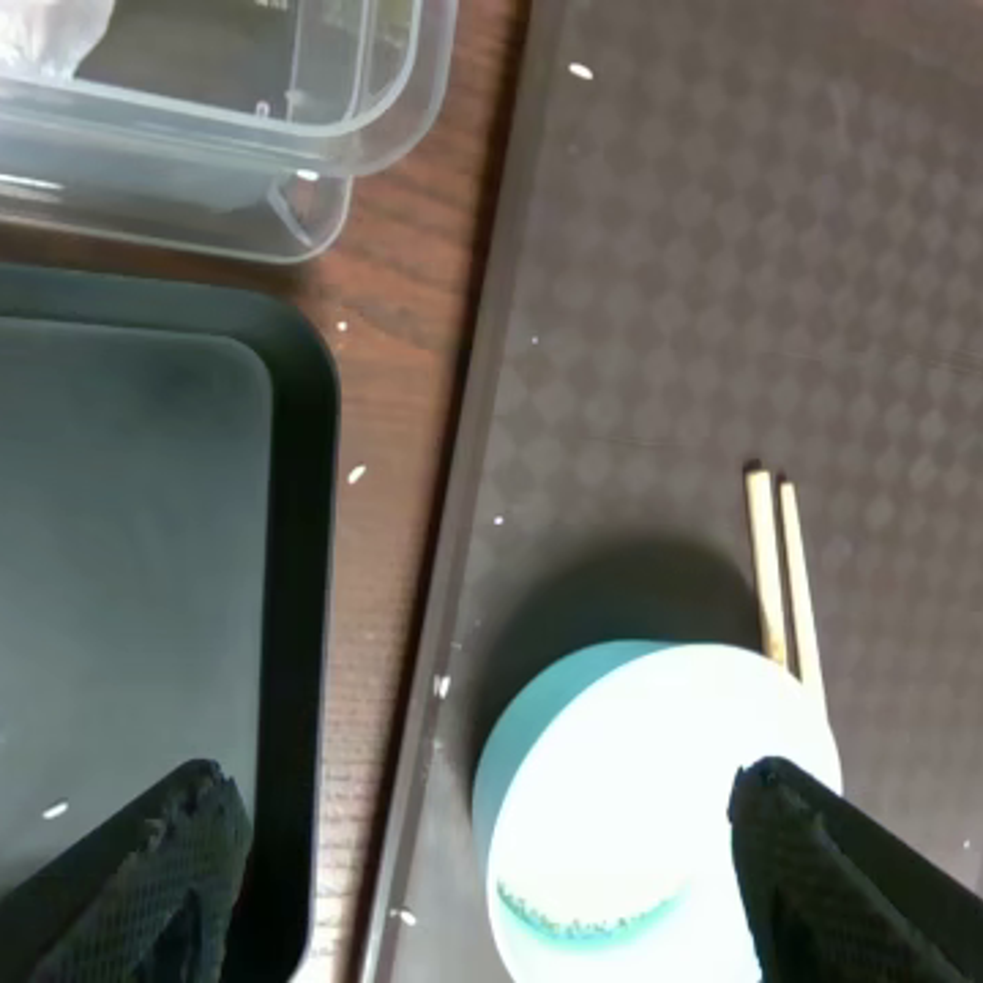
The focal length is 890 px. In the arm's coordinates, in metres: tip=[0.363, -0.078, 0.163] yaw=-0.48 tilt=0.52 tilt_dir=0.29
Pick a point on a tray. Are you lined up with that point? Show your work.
Tray: at (845, 214)
Going straight down, the gripper lands at: (248, 554)
Error right in the image ≈ 0.208 m
Error up in the image ≈ 0.110 m
Image right, in the arm's axes = (cos(yaw), sin(yaw)) = (cos(-0.48), sin(-0.48)) = (0.887, -0.462)
Image up, in the arm's axes = (-sin(yaw), cos(yaw)) = (0.462, 0.887)
Move = error right × image right + error up × image up = 0.208 × (0.887, -0.462) + 0.110 × (0.462, 0.887) = (0.235, 0.001) m
Goal = tip + move = (0.363, -0.078) + (0.235, 0.001) = (0.598, -0.077) m
Length of the move = √(0.235² + 0.001²) = 0.235 m
Lined up (within 0.02 m)? 0.235 ≥ 0.02, so no
